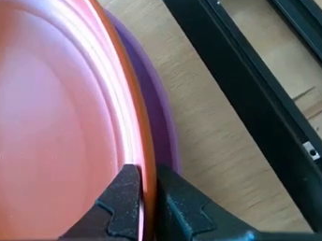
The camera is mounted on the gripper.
For pixel (286, 26) and pixel (116, 208), how much farther from the camera is the first? Answer in mm. No need to be exact. approx. 213 mm
What is the distance between the camera and pixel (191, 109)? Answer in mm. No need to be exact. approx. 298 mm
Depth estimate for pixel (190, 229), please. Answer in mm. No need to be exact. approx. 63 mm
